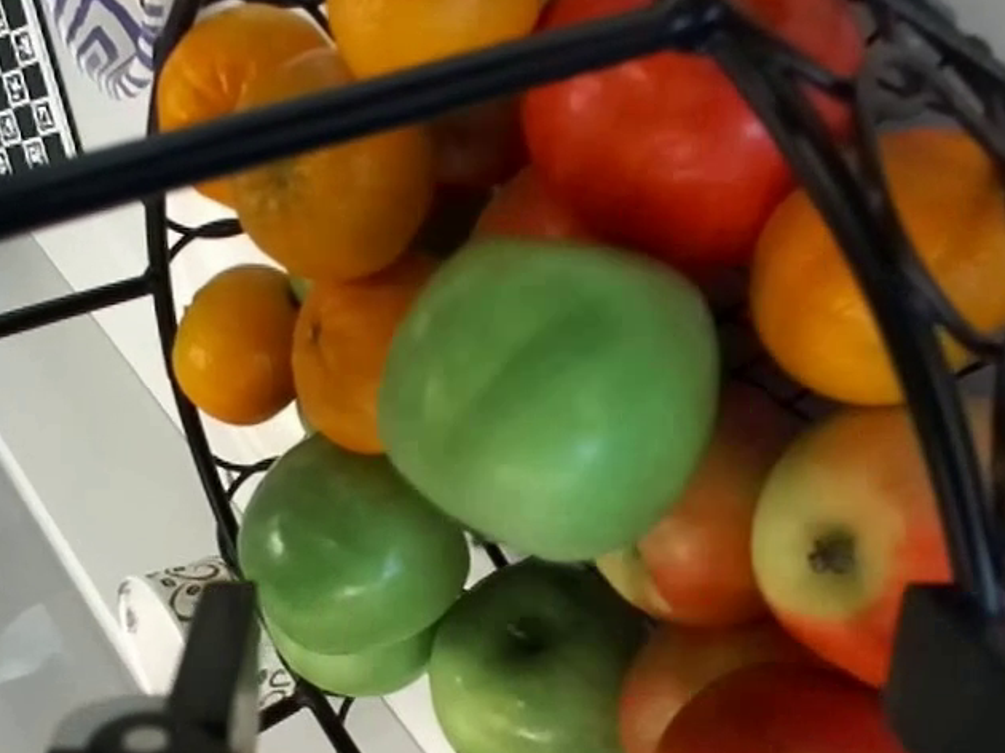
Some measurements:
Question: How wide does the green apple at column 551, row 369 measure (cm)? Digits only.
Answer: 6.9

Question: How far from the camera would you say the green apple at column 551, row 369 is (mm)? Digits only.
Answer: 230

